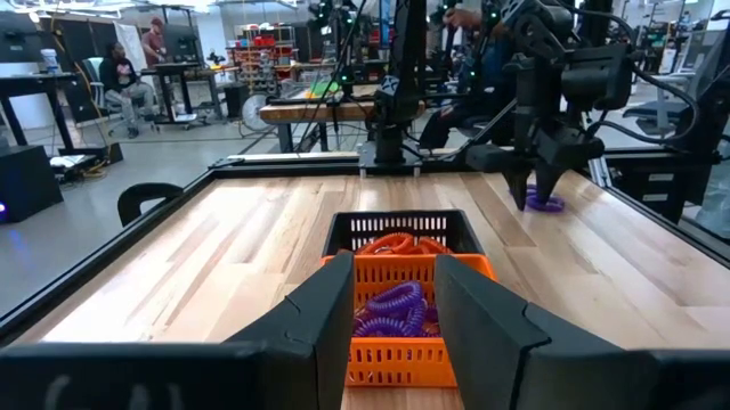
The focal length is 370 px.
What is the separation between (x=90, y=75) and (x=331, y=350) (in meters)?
5.021

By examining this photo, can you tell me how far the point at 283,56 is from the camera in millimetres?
3704

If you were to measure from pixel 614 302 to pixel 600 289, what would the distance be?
2.1cm

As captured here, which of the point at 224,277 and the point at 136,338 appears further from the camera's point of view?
the point at 224,277

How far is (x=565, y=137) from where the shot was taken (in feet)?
1.531

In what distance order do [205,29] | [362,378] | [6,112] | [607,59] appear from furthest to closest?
[205,29] → [6,112] → [607,59] → [362,378]

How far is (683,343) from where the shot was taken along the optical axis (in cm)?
30.5

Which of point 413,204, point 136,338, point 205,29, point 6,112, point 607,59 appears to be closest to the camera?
point 136,338

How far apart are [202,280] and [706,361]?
1.506 ft

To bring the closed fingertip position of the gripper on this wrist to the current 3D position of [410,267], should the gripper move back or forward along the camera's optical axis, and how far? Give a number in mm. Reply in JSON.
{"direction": "forward", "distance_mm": 244}

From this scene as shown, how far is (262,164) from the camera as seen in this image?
0.869 meters

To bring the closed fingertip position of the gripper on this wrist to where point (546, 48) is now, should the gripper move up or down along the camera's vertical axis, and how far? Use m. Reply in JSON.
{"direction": "up", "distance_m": 0.219}

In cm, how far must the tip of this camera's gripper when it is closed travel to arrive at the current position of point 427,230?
35.5

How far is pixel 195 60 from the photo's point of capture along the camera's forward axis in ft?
14.113

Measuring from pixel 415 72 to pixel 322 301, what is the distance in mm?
654

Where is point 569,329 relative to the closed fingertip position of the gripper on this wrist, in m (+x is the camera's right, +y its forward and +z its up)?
(0.025, -0.045, -0.002)

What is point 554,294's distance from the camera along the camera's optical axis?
37.6 cm

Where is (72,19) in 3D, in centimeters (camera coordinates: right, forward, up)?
(-302.3, 373.6, 193.1)

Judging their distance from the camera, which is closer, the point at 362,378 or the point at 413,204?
the point at 362,378

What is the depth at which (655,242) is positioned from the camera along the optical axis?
18.46 inches

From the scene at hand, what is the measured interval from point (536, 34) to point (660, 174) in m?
0.495

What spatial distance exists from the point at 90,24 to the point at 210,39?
116.5 cm

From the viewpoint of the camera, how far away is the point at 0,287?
1.968 meters

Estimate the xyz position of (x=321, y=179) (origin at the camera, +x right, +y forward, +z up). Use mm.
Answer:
(-99, 782, 62)

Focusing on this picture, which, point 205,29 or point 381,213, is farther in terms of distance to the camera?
point 205,29

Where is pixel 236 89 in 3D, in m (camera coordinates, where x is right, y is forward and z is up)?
(-1.432, 4.006, 1.299)

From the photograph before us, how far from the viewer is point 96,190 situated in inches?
132.25
